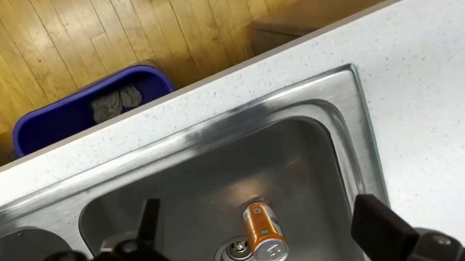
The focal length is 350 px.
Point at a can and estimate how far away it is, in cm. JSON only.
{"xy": [263, 224], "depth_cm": 56.7}
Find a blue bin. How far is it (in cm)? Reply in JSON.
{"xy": [47, 126], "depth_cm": 93.1}
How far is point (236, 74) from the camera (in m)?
0.410
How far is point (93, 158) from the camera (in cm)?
44.2
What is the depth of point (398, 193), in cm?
48.7
